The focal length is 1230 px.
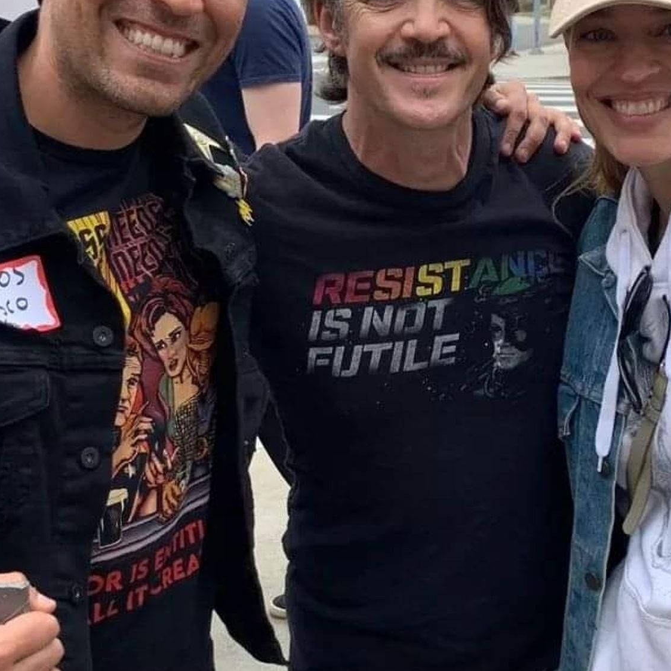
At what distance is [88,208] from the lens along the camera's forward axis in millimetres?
1617

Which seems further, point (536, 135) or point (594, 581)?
point (536, 135)

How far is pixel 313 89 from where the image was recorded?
3.93 m

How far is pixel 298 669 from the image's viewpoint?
82.4 inches

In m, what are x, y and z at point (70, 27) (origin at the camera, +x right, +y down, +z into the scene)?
(-0.33, -0.39, 1.58)

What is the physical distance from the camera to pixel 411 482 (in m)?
1.94

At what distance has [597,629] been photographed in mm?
1744

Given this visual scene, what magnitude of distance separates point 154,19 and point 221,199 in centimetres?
29

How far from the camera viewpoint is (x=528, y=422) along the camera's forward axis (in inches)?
77.0

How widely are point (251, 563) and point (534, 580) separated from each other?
1.55 feet

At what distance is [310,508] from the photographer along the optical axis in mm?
2068

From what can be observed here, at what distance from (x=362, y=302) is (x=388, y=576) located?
0.44 m

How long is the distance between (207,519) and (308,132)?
2.28 feet

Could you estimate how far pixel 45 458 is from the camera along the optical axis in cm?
150

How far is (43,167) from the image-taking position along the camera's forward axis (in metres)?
1.56

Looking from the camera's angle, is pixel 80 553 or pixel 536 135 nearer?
pixel 80 553

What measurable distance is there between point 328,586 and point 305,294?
1.61 ft

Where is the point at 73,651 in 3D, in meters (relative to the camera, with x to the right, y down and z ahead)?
(-0.32, 0.39, 1.52)

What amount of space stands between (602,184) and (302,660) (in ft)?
3.07

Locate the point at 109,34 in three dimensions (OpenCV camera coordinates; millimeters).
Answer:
(-286, -380, 1579)

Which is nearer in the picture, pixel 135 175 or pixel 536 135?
pixel 135 175
